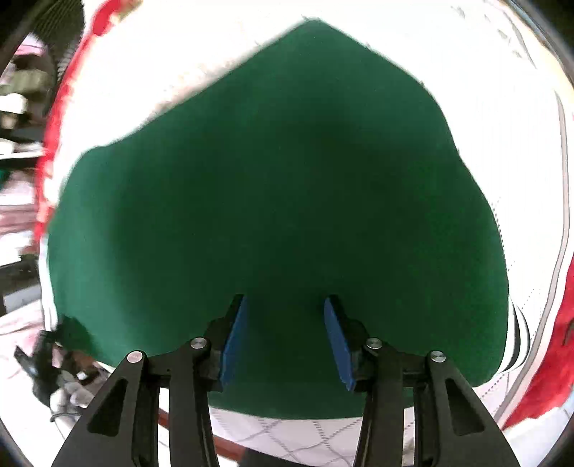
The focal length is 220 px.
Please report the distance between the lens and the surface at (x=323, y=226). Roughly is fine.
Approximately 11 cm.

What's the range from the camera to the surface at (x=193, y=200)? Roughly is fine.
Approximately 12 cm.

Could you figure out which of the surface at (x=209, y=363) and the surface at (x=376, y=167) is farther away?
The surface at (x=376, y=167).

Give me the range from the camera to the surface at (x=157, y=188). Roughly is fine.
Approximately 12 cm.

